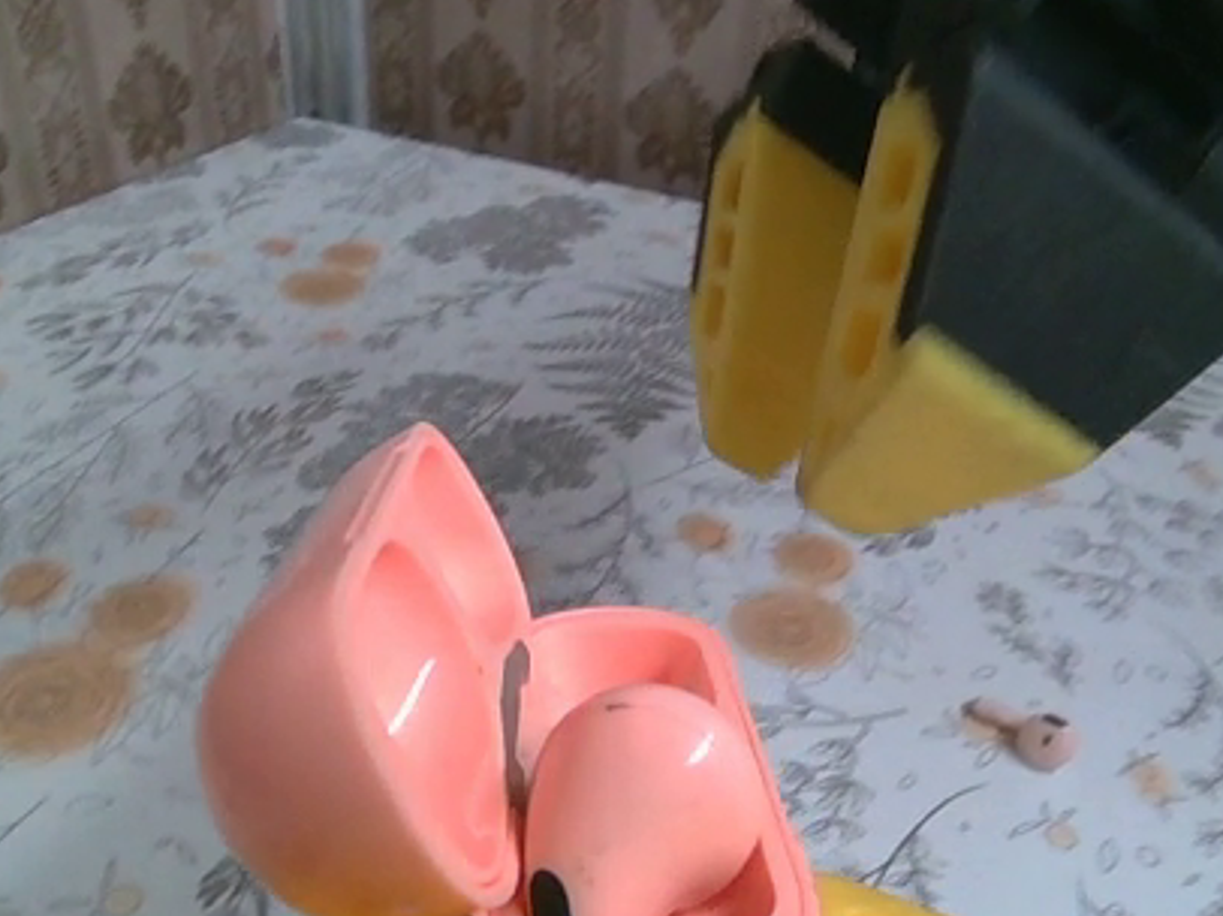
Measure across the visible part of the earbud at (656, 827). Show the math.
Real size: about 1.5 cm
Opposite edges: (525, 827), (760, 827)
Size in pixels = 760 - 525 = 235 px
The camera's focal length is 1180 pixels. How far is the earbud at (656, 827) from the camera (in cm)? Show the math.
Distance = focal length * real size / size in pixels = 1180 * 1.5 / 235 = 7.5 cm
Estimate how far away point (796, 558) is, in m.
0.408
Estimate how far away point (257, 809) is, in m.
0.062
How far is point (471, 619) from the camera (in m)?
0.096
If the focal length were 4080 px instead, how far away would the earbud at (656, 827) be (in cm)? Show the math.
Distance = focal length * real size / size in pixels = 4080 * 1.5 / 235 = 26.0 cm
